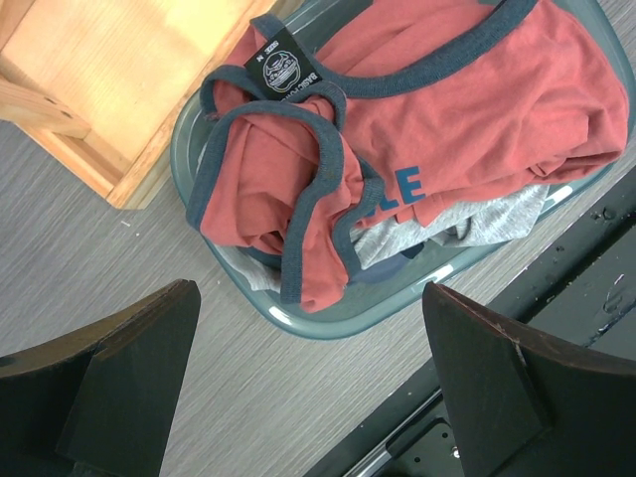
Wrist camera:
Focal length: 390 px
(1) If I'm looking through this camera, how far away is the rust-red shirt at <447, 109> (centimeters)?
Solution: I'd estimate 25.6 cm.
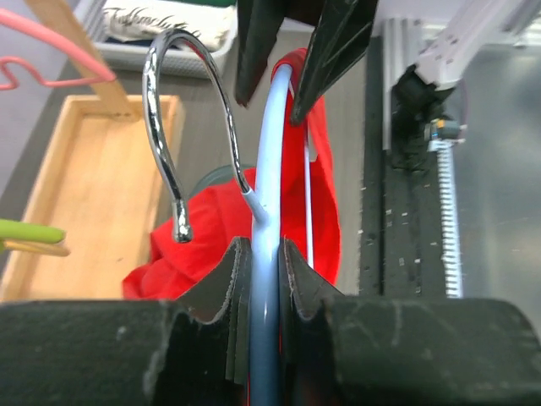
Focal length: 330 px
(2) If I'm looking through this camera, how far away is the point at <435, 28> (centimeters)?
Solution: I'd estimate 77.3 cm.
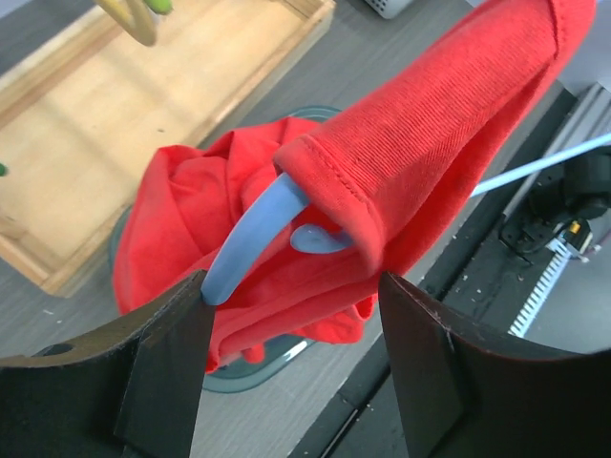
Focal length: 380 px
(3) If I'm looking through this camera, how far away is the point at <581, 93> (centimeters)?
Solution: I'd estimate 70.8 cm.
